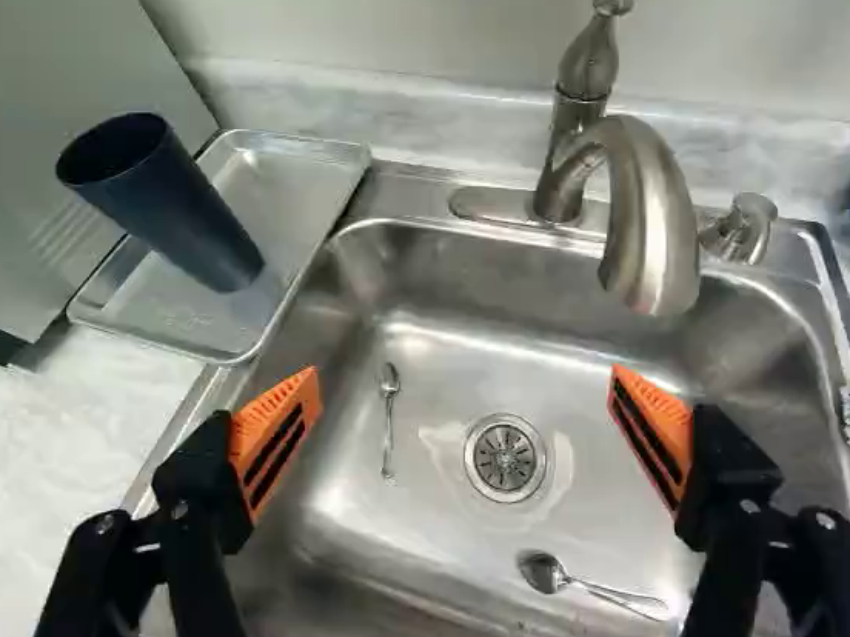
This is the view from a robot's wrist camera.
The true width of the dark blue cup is 8 cm.
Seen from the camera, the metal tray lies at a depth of 39 cm.
